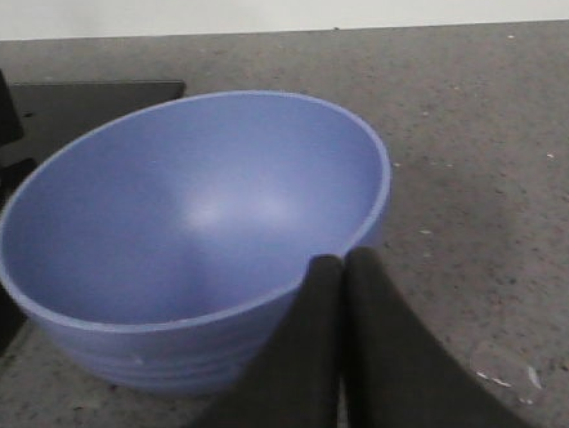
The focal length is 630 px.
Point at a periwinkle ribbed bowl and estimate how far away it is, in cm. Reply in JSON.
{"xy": [156, 244], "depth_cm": 30.3}
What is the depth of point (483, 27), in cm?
52.2
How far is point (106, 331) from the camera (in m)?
0.20
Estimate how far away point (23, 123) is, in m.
0.44
